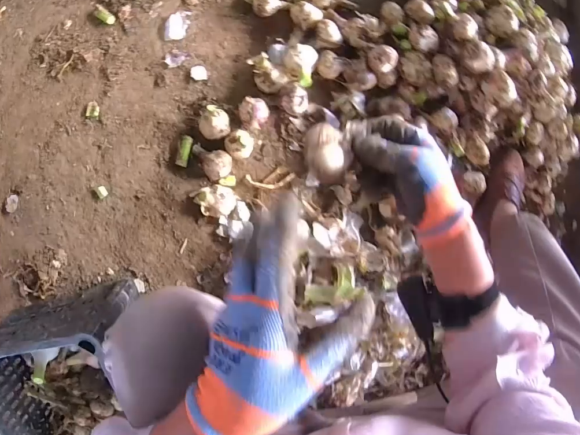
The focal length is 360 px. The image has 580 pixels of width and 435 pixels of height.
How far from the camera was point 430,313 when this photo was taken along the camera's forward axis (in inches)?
13.37

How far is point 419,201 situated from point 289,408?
203 mm

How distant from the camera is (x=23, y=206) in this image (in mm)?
525

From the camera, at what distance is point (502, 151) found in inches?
24.98

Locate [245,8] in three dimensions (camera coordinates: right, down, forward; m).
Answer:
(-0.068, -0.381, 0.561)

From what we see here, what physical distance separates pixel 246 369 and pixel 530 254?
1.617 ft

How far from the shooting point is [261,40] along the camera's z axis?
1.963ft

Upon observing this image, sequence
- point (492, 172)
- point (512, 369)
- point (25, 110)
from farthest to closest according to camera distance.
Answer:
point (492, 172) > point (25, 110) > point (512, 369)

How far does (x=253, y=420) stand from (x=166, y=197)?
45.2 cm

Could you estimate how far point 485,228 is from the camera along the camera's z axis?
2.140 ft

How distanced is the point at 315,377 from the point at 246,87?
498mm

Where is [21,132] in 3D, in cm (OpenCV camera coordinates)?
(-47.8, -16.4, 49.3)

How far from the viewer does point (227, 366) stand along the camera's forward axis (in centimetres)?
19.3

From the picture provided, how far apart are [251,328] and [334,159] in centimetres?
16.6

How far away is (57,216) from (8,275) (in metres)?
0.176

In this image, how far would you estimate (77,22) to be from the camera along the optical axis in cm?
48.6

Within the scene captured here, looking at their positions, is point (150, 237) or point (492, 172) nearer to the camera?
point (150, 237)

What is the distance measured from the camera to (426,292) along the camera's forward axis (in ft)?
1.107

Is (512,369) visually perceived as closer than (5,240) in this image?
Yes

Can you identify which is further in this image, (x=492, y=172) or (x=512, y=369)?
(x=492, y=172)

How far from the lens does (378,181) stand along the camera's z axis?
1.092ft

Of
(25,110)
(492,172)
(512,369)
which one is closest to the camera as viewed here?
(512,369)

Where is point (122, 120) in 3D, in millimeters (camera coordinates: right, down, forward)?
(-275, -166, 532)
